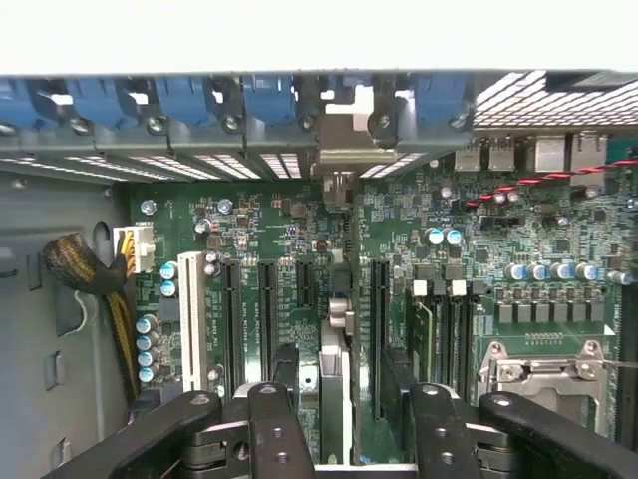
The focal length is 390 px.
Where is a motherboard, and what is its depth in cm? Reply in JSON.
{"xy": [490, 279], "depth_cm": 21.9}
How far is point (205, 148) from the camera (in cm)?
10.9
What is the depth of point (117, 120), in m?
0.097
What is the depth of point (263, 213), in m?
0.215
